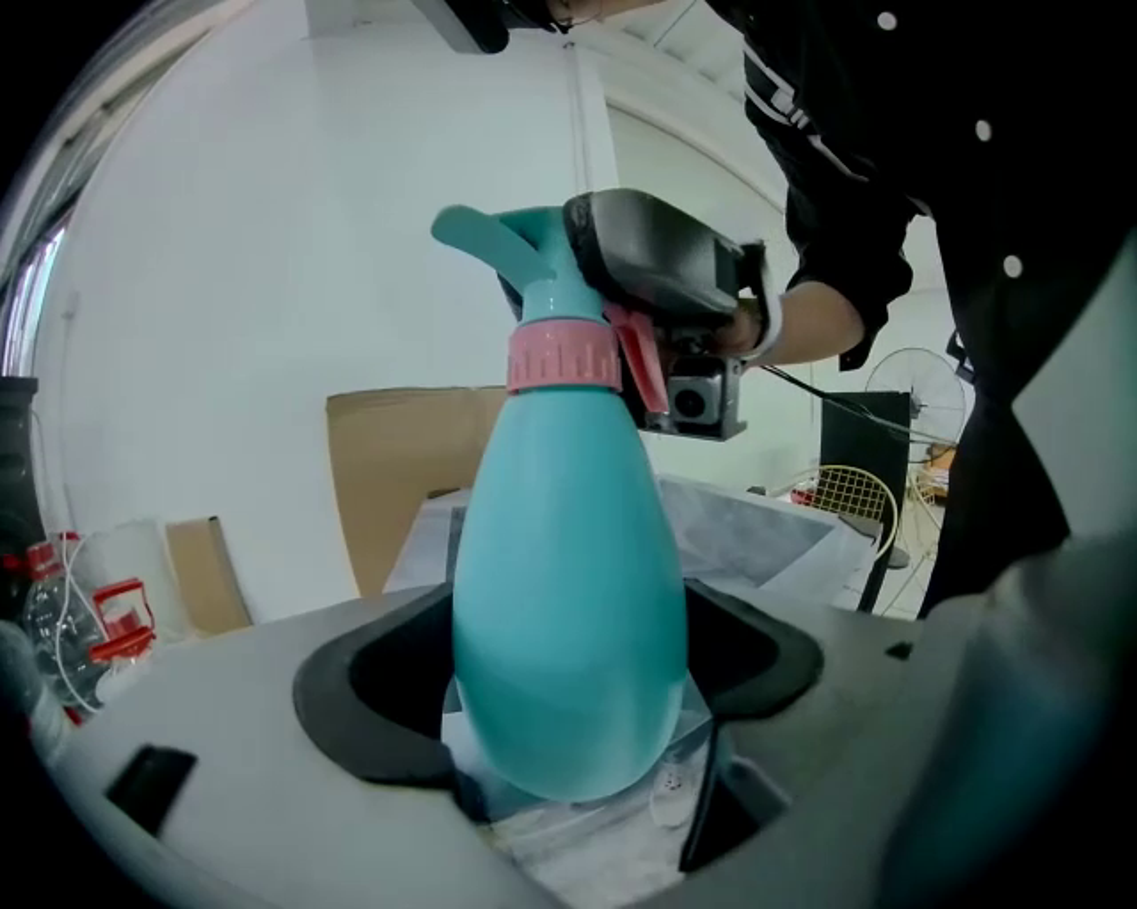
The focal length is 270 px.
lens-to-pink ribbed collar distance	81 mm.
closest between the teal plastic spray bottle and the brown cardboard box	The teal plastic spray bottle.
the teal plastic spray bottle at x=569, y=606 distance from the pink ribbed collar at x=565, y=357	71 mm.
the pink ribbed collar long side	36 mm.
